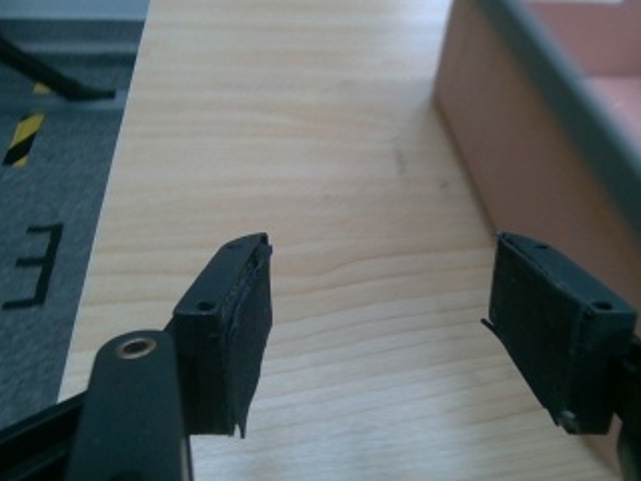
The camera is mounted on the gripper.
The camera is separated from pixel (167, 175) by twenty-two centimetres.
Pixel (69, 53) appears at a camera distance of one hundred twenty centimetres.
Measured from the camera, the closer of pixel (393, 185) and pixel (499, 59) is pixel (499, 59).
